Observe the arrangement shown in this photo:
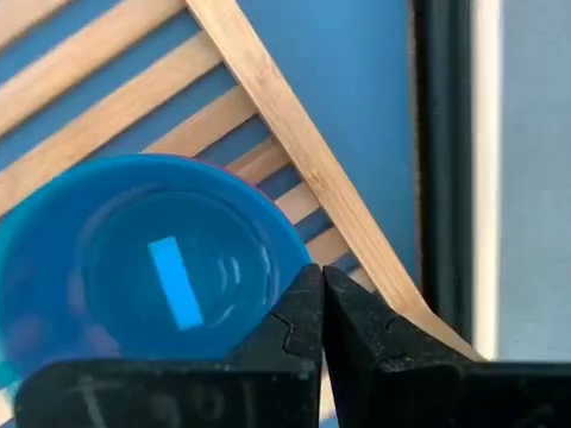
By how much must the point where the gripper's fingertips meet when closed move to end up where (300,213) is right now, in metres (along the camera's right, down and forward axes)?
(-0.003, -0.019, 0.077)

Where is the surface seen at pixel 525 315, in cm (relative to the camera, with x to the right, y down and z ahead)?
(14.3, 6.1, 22.7)

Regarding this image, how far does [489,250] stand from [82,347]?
0.655ft

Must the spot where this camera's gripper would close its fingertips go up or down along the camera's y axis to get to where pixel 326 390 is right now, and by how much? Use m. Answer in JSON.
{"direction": "down", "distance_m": 0.062}

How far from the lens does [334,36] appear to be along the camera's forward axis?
18.4 centimetres

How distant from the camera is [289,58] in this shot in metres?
0.183

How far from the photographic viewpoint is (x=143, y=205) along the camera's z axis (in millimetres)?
170

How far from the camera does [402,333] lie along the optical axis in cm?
6.6

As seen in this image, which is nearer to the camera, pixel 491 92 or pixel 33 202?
pixel 33 202

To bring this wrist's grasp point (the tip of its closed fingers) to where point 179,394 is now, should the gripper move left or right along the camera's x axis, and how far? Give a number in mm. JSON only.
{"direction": "left", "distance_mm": 20}

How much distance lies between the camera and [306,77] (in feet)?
0.608

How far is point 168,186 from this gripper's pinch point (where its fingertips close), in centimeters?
8.5

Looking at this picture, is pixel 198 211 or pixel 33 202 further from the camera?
pixel 198 211

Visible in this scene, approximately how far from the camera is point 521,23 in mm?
199

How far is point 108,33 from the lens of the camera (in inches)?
6.52

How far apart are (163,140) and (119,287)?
7.0cm

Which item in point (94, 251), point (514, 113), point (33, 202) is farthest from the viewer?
point (514, 113)

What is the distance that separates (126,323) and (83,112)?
9.8cm

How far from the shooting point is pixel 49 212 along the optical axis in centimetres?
13.3

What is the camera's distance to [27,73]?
16.5 cm

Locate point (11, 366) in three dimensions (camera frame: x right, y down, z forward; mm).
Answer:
(-90, 50, 124)

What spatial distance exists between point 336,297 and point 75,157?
146 millimetres

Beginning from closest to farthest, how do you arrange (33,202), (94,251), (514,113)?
(33,202), (94,251), (514,113)

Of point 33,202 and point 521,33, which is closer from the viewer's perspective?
point 33,202

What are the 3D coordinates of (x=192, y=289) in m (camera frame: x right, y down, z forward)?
(-0.044, 0.035, 0.180)

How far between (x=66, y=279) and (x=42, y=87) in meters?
0.084

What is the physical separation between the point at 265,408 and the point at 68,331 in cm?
15.0
